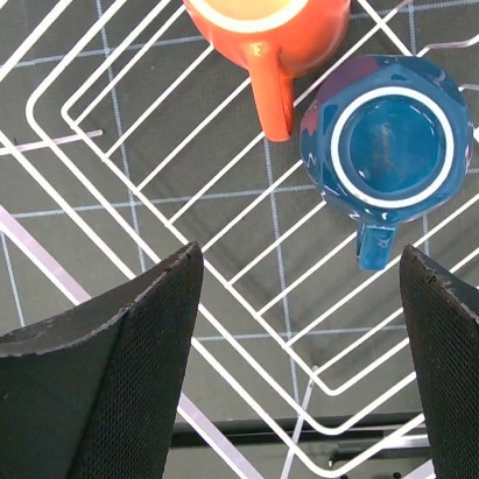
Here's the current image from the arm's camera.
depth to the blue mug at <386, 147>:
7.0 inches
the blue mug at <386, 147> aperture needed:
2.6 inches
